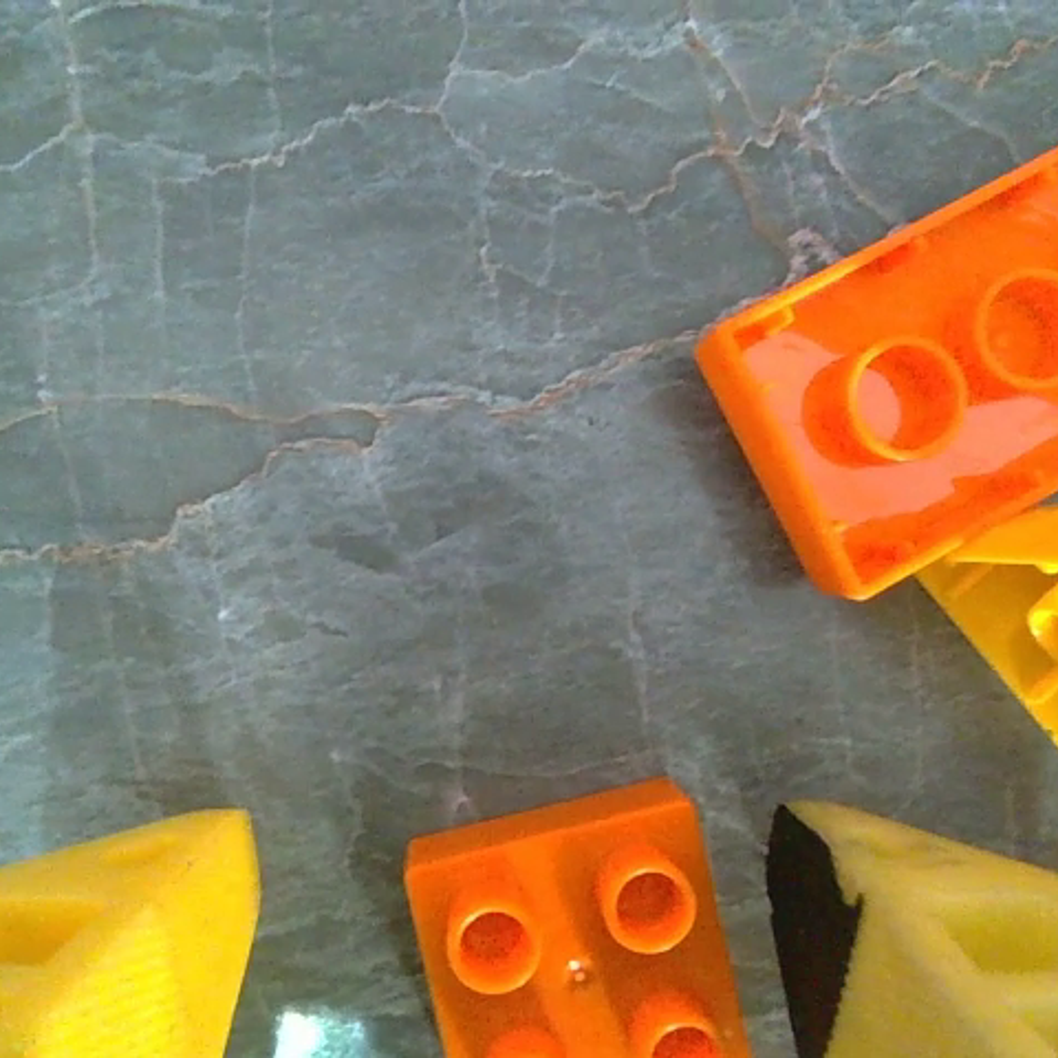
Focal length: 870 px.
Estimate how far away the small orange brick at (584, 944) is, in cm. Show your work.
Actual size: about 3.1 cm
Edge pixels: (428, 980), (717, 914)
Size in pixels = sqrt((717 - 428)^2 + (980 - 914)^2) = 296 px
Depth = focal length * actual size / size in pixels = 870 * 3.1 / 296 = 9.1 cm
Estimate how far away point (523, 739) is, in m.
0.100
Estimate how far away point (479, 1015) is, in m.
0.090
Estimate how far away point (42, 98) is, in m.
0.097
